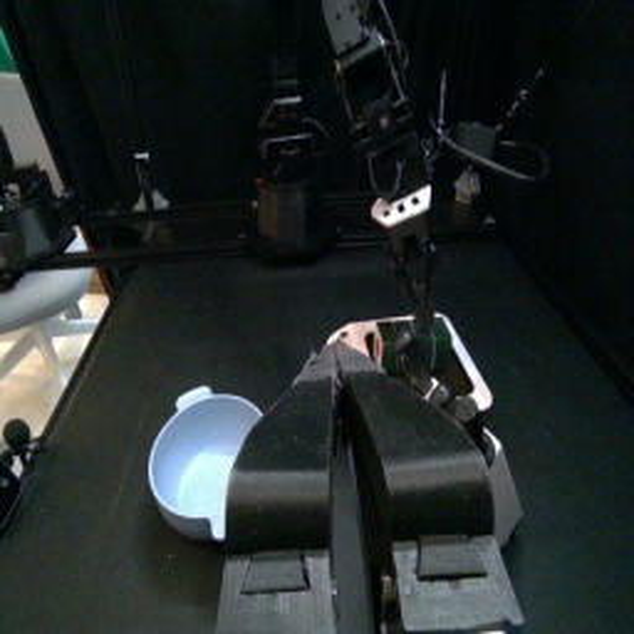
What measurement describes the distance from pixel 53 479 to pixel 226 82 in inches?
25.35

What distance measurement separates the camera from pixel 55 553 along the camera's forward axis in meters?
0.352

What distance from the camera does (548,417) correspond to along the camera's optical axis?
0.462 meters

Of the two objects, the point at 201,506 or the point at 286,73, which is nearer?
the point at 201,506

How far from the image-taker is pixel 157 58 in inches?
30.85

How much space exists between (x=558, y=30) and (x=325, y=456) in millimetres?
739

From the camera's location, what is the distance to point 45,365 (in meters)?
1.426

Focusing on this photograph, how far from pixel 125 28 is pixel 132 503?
70.6cm

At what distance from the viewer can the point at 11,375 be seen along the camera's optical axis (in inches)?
56.06

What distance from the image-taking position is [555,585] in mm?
327

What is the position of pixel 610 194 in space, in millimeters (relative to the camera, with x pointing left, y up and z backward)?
(-396, 123, -523)

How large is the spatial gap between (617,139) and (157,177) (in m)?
0.843

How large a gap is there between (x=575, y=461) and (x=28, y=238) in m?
0.894

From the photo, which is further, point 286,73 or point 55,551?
point 286,73

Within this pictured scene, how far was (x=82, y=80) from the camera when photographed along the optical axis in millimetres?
806

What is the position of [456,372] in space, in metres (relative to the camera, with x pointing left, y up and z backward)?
(-0.172, -0.054, -0.484)

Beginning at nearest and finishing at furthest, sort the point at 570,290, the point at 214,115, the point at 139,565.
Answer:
the point at 139,565, the point at 570,290, the point at 214,115

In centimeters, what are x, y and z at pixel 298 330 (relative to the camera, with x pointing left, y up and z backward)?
(3.1, -1.7, -59.3)

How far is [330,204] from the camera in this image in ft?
2.906

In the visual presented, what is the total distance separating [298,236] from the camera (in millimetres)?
715

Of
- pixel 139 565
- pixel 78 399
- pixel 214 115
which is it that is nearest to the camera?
pixel 139 565

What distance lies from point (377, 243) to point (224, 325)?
34.3 cm
